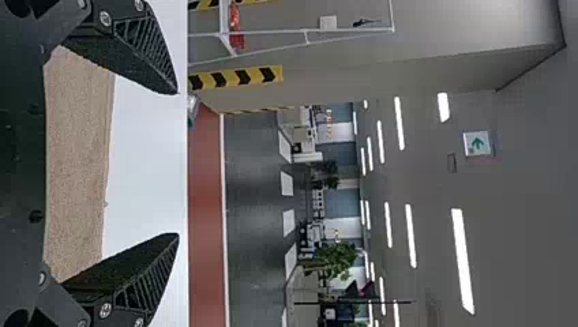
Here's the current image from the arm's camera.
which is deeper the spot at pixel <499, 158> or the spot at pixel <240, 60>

The spot at pixel <499, 158>

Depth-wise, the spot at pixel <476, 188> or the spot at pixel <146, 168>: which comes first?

The spot at pixel <146, 168>

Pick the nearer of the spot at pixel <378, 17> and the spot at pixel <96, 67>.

The spot at pixel <96, 67>

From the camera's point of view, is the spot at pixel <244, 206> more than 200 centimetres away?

Yes

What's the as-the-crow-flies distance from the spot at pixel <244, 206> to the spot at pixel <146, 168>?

Approx. 352 centimetres

